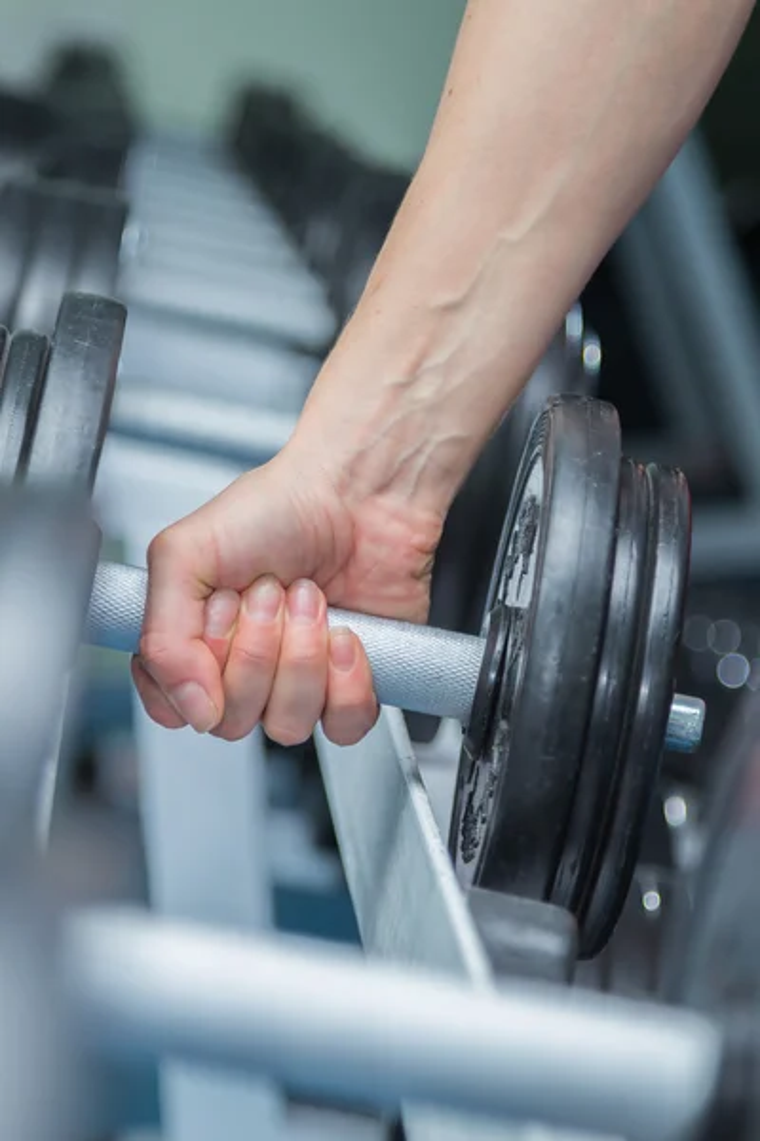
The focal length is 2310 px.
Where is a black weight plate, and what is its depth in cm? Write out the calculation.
Position in the image: (542, 653)
Endpoints: (504, 889), (584, 402)
Apparent size = sqrt((584 - 504)**2 + (889 - 402)**2) = 494 px
Real size ~ 16.0 cm
Distance = focal length * real size / apparent size = 2310 * 16.0 / 494 = 74.8 cm
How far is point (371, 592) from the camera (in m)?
0.907
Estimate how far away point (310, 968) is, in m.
0.573
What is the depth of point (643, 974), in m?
1.036
